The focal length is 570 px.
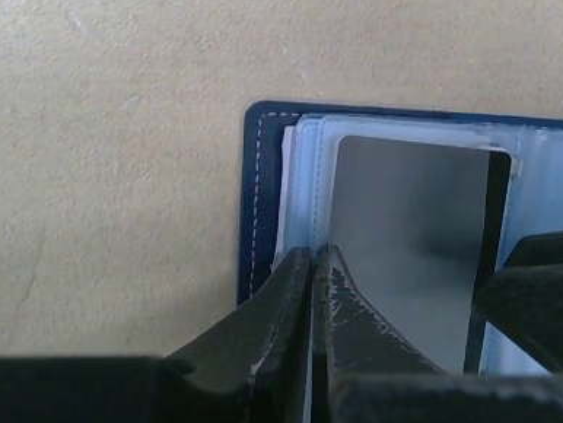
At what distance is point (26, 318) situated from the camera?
0.149 m

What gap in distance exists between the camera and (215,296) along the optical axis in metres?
0.159

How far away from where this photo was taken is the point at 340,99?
0.498 feet

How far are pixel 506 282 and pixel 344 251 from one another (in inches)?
1.74

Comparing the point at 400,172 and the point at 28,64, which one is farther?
the point at 400,172

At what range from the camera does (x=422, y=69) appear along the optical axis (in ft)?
0.508

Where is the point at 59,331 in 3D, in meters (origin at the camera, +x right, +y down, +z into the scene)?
(-0.055, 0.030, 0.151)

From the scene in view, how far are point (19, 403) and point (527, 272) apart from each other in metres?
0.122

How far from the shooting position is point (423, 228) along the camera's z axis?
160mm

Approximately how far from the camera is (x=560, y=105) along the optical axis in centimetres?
16.9

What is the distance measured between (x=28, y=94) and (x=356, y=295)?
0.088 m

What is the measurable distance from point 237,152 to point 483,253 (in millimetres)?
79

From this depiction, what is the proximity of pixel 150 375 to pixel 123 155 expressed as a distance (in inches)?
4.49

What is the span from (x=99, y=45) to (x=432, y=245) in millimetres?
102

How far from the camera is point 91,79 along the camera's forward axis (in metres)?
0.136

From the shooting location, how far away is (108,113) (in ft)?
0.457

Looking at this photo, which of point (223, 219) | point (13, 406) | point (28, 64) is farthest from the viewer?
point (223, 219)

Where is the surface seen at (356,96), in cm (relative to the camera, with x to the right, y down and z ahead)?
(2.1, -3.1, 15.3)

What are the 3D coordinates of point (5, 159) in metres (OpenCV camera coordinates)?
(-0.063, -0.012, 0.137)

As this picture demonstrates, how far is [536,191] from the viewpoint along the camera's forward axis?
16.3 centimetres

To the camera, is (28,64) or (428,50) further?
(428,50)

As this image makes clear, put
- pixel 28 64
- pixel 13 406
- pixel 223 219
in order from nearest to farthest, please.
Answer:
1. pixel 13 406
2. pixel 28 64
3. pixel 223 219

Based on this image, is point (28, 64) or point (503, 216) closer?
point (28, 64)
